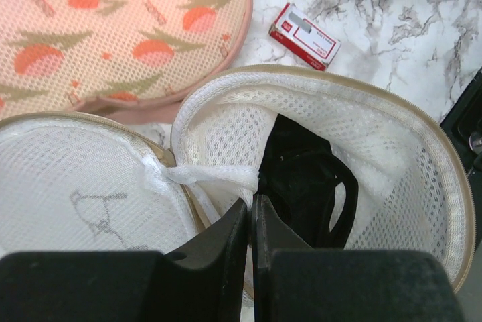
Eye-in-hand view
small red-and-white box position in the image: [304, 45]
